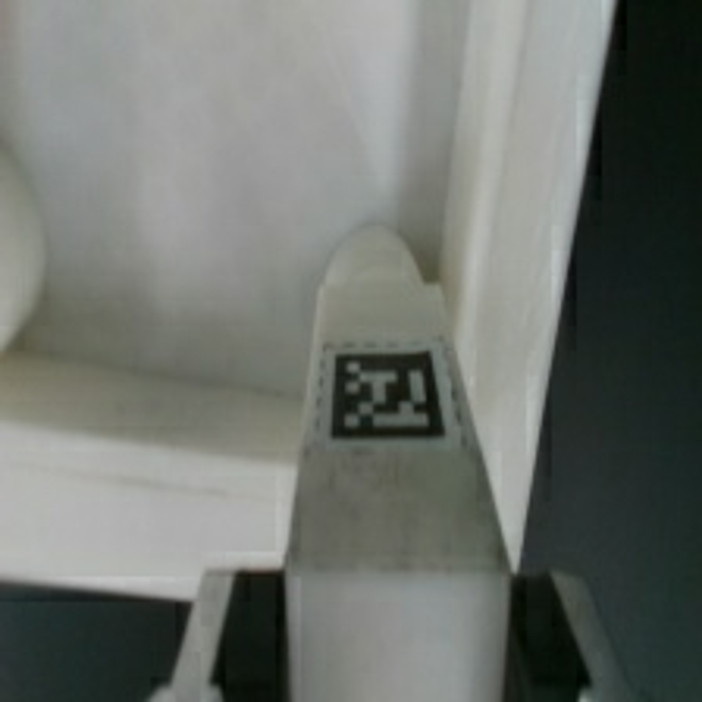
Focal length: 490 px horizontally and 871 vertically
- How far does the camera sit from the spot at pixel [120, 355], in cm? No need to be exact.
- Depth: 16cm.
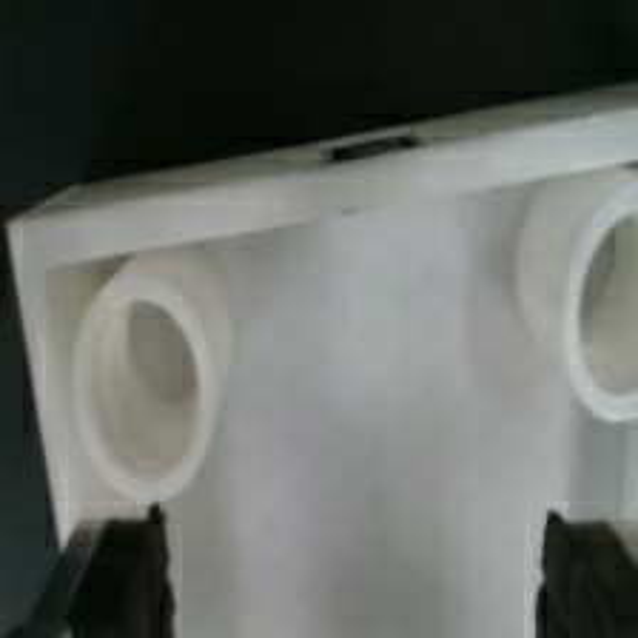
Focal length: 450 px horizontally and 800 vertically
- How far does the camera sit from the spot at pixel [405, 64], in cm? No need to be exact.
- Depth: 12cm.
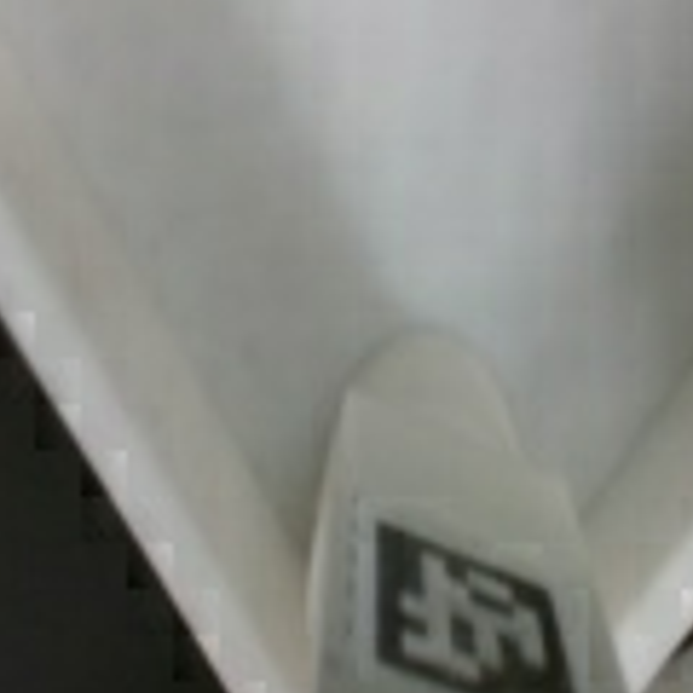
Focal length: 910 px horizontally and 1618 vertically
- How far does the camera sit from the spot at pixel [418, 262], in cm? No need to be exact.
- Depth: 14cm.
